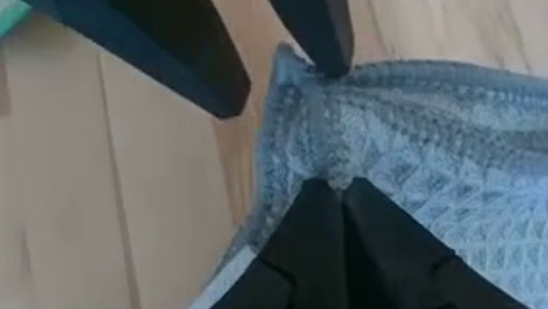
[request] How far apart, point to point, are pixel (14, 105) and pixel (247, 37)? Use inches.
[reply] Roughly 4.3 in.
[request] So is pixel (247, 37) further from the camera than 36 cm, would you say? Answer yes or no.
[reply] No.
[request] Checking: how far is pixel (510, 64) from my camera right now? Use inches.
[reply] Roughly 9.9 in.
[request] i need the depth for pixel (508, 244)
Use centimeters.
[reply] Roughly 21.9 cm.
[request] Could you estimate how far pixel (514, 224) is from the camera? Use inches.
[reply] Roughly 8.6 in.
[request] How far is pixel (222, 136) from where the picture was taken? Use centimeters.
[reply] Roughly 26.1 cm.
